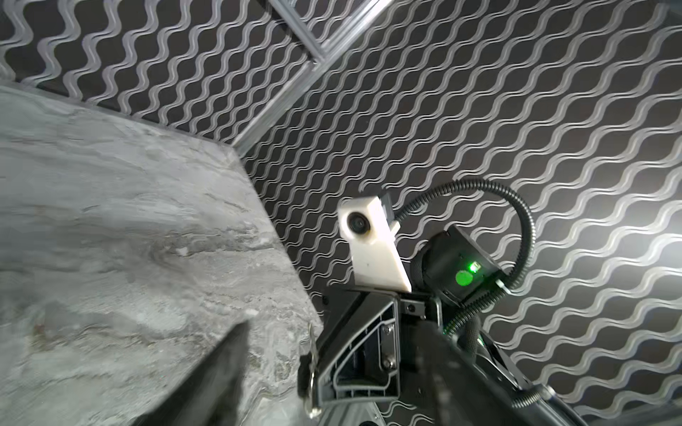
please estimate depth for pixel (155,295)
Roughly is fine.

15 inches

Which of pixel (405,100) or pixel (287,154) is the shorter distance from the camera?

pixel (405,100)

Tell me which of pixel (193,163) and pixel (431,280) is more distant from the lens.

pixel (193,163)

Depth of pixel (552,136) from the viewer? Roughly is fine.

18 inches

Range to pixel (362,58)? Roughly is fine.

26 inches

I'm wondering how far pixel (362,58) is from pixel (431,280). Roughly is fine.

24 inches

